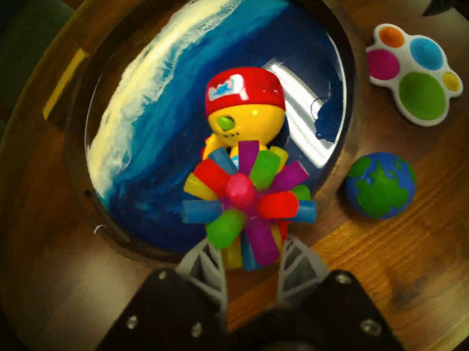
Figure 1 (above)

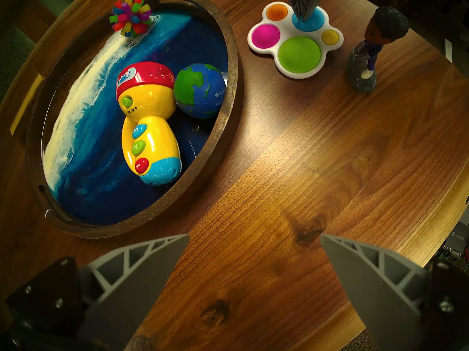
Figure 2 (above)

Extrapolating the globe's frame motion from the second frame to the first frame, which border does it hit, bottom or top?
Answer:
bottom
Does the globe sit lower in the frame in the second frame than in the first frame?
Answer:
no
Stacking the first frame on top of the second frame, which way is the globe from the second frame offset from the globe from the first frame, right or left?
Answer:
left
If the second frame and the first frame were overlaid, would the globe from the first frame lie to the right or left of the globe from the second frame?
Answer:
right
